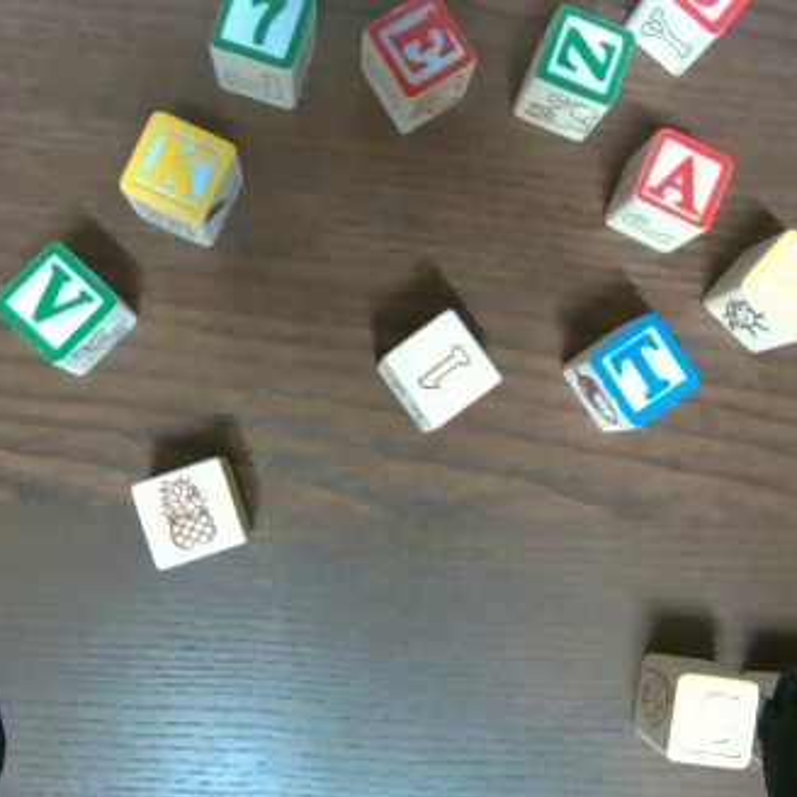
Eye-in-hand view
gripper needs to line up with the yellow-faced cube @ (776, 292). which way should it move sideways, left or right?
right
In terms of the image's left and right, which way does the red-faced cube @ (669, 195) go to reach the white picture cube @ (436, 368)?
left
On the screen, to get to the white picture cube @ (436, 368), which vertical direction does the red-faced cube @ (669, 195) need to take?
down
